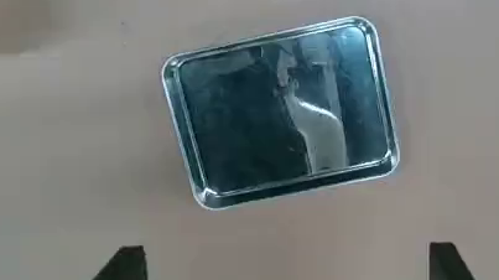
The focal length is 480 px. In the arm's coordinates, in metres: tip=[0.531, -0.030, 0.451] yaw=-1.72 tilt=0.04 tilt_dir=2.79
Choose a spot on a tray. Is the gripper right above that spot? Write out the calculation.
Tray: pixel (280, 113)
Going straight down, the gripper lands at: (315, 67)
Offset right in the image ≈ -0.045 m
Offset up in the image ≈ -0.056 m
Image right, in the arm's axes = (cos(yaw), sin(yaw)) = (cos(-1.72), sin(-1.72)) = (-0.149, -0.989)
Image up, in the arm's axes = (-sin(yaw), cos(yaw)) = (0.989, -0.149)
Move = offset right × image right + offset up × image up = -0.045 × (-0.149, -0.989) + (-0.056) × (0.989, -0.149) = (-0.049, 0.053) m
New position = tip + move = (0.531, -0.030) + (-0.049, 0.053) = (0.482, 0.023) m
Distance to move = √((-0.049)² + 0.053²) = 0.072 m
Lined up (within 0.02 m)? 0.072 ≥ 0.02, so no
